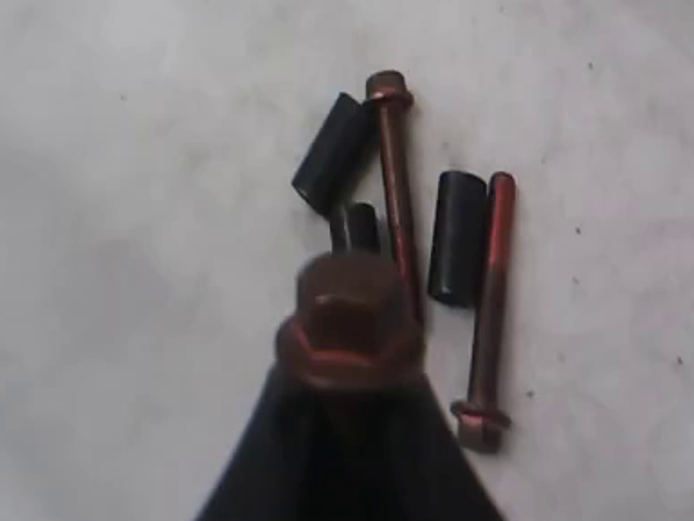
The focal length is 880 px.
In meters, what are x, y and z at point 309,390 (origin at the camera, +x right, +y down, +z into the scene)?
(-0.004, 0.015, 0.109)

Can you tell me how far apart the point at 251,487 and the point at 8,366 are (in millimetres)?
248

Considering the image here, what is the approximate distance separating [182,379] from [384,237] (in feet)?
0.261

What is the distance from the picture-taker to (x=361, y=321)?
10.8cm

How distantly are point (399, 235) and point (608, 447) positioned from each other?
0.088 meters

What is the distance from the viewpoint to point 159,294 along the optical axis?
12.13 inches

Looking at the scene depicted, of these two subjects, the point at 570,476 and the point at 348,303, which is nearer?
the point at 348,303

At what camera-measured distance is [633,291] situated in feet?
0.913

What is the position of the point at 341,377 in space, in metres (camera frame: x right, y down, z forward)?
(-0.001, 0.014, 0.108)

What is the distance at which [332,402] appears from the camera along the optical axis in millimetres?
107

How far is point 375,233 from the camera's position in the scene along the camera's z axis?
290mm

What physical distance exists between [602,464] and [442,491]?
0.193m

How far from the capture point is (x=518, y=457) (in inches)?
10.99

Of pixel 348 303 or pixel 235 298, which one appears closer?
pixel 348 303

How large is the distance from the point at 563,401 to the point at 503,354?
0.022 meters

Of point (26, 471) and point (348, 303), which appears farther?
point (26, 471)

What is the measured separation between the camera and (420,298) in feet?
0.944

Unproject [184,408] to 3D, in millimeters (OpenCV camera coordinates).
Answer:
(-52, 47, 297)

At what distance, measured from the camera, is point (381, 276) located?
0.373 ft

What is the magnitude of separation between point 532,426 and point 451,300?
4.4cm

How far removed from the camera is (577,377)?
0.279 m
